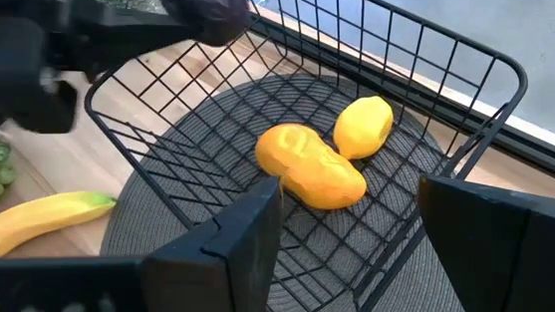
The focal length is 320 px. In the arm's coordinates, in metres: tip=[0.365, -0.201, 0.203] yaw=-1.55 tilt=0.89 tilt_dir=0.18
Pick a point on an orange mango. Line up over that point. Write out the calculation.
Orange mango: pixel (308, 166)
Going straight down, the gripper lands at: (378, 258)
Error right in the picture: about -0.056 m
Error up in the picture: about 0.080 m
Picture right, in the arm's axes = (cos(yaw), sin(yaw)) = (cos(-1.55), sin(-1.55)) = (0.021, -1.000)
Picture up, in the arm's axes = (-sin(yaw), cos(yaw)) = (1.000, 0.021)
Move = error right * picture right + error up * picture up = -0.056 * (0.021, -1.000) + 0.080 * (1.000, 0.021) = (0.079, 0.058) m
Target = tip + move = (0.365, -0.201) + (0.079, 0.058) = (0.444, -0.143) m
Distance to move = sqrt(0.079^2 + 0.058^2) = 0.098 m
Lined up before the move (within 0.02 m)? 0.098 >= 0.02, so no
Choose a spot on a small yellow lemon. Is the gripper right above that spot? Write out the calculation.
Small yellow lemon: pixel (363, 125)
Going straight down, the gripper lands at: (378, 258)
Error right in the picture: about -0.005 m
Error up in the picture: about 0.122 m
Picture right, in the arm's axes = (cos(yaw), sin(yaw)) = (cos(-1.55), sin(-1.55)) = (0.021, -1.000)
Picture up, in the arm's axes = (-sin(yaw), cos(yaw)) = (1.000, 0.021)
Move = error right * picture right + error up * picture up = -0.005 * (0.021, -1.000) + 0.122 * (1.000, 0.021) = (0.122, 0.008) m
Target = tip + move = (0.365, -0.201) + (0.122, 0.008) = (0.487, -0.193) m
Distance to move = sqrt(0.122^2 + 0.008^2) = 0.122 m
Lined up (within 0.02 m)? 0.122 >= 0.02, so no
